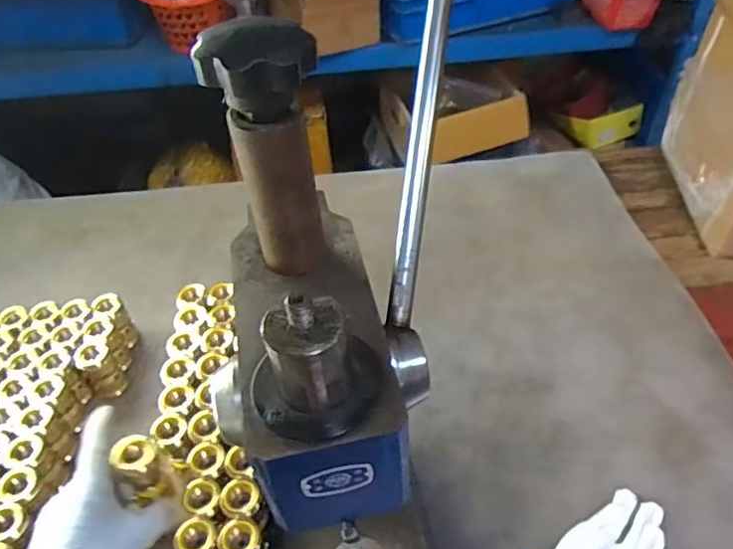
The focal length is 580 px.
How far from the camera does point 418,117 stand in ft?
1.018

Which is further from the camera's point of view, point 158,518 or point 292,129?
point 158,518

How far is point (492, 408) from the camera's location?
0.594 meters

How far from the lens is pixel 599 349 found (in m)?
0.622

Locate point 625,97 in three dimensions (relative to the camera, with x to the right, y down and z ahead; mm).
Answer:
(782, -530, 1722)

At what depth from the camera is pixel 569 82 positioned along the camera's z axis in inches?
71.31

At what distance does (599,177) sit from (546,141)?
2.693 ft

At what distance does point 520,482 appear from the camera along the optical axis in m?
0.535

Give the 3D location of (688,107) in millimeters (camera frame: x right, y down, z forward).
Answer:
(465, -239, 817)

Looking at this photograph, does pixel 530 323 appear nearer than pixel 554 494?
No

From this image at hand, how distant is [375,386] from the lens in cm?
24.6

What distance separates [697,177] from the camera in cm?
77.6

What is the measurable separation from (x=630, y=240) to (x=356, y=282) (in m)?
0.585

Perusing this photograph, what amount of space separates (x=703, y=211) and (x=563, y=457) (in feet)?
1.431

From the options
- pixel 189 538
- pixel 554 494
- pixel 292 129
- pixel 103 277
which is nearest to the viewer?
pixel 292 129

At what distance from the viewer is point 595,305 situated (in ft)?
2.190

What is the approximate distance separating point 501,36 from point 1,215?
1044 millimetres

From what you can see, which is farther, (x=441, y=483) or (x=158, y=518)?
(x=441, y=483)

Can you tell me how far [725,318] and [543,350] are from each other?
0.216 metres

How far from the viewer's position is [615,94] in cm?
173.3

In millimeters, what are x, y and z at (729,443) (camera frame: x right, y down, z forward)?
(348, 161, 530)

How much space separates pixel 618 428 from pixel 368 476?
1.295ft

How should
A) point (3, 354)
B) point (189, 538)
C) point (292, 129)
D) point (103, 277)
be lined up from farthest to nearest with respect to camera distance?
point (103, 277), point (3, 354), point (189, 538), point (292, 129)
